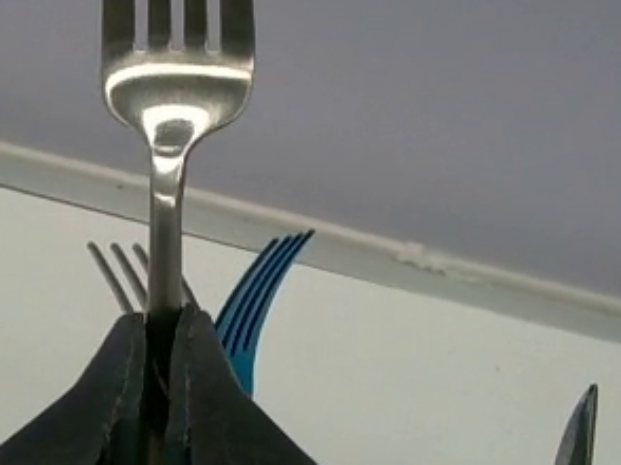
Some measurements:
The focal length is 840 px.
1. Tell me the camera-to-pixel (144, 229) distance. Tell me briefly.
Depth: 47cm.
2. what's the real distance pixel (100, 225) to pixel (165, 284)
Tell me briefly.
About 34cm.
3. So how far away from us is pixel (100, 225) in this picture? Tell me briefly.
Approximately 46cm.
